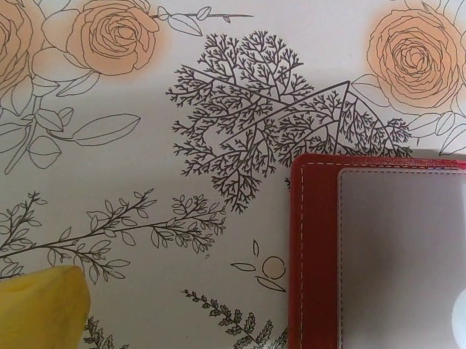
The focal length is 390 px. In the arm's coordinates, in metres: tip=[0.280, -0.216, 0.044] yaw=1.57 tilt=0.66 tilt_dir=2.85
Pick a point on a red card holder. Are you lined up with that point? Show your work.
Red card holder: at (314, 310)
Spot straight below the gripper: (259, 263)
Gap right in the picture ≈ 0.016 m
Gap up in the picture ≈ -0.014 m
Picture right, in the arm's axes = (cos(yaw), sin(yaw)) = (cos(1.57), sin(1.57)) = (0.001, 1.000)
Picture up, in the arm's axes = (-sin(yaw), cos(yaw)) = (-1.000, 0.001)
Move = gap right * picture right + gap up * picture up = 0.016 * (0.001, 1.000) + (-0.014) * (-1.000, 0.001) = (0.014, 0.016) m
Target = tip + move = (0.280, -0.216) + (0.014, 0.016) = (0.294, -0.200) m
Distance to move = sqrt(0.014^2 + 0.016^2) = 0.021 m
Lined up (within 0.02 m)? 0.021 >= 0.02, so no
